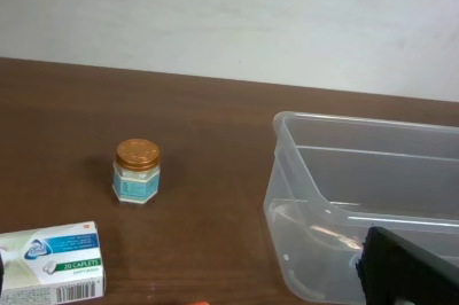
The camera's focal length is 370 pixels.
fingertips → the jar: 246 mm
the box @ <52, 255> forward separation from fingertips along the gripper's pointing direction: 121 mm
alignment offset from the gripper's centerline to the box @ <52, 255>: left by 93 mm, down by 129 mm
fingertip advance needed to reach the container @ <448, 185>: 235 mm
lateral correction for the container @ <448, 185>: right
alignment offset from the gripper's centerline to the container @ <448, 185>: right by 266 mm, down by 153 mm
